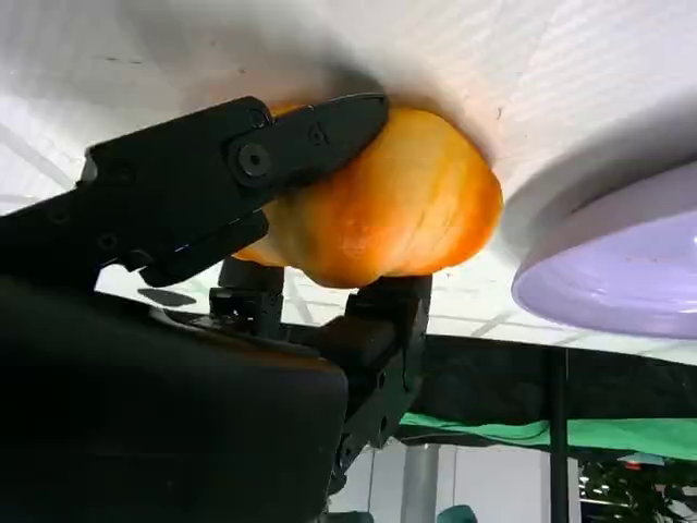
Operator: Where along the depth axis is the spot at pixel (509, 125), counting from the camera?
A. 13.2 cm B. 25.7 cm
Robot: A
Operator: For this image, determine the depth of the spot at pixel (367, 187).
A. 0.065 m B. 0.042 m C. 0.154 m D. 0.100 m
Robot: D
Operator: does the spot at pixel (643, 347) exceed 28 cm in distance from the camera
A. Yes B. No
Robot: A
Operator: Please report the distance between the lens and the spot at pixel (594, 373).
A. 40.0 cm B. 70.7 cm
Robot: B
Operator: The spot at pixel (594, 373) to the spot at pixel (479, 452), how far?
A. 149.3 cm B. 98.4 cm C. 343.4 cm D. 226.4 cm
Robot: A
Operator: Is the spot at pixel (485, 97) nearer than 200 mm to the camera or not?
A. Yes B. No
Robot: A
